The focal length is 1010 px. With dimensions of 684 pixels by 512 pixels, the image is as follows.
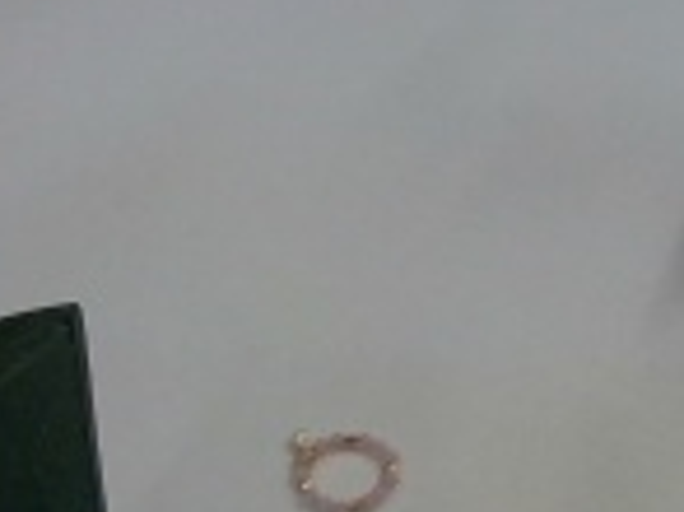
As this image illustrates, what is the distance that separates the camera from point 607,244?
332mm

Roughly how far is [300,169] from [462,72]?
91 millimetres

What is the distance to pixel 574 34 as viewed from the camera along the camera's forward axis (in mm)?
436

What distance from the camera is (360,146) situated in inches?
14.69

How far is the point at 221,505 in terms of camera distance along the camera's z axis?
259mm

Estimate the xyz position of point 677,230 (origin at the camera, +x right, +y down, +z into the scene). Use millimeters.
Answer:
(116, -9, 338)

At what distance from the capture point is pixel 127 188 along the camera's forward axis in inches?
13.94

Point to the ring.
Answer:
[346,472]

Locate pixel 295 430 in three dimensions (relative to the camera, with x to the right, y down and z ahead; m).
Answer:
(-0.011, 0.047, 0.276)

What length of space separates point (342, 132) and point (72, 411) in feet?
0.98

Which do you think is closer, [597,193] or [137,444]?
[137,444]

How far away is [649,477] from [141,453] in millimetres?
134

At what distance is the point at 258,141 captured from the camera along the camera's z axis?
0.37m

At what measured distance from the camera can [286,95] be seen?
0.40m

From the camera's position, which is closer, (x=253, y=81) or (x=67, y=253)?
(x=67, y=253)

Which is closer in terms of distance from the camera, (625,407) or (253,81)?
(625,407)

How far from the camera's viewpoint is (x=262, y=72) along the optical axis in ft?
1.34

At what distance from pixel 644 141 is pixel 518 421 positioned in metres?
0.15
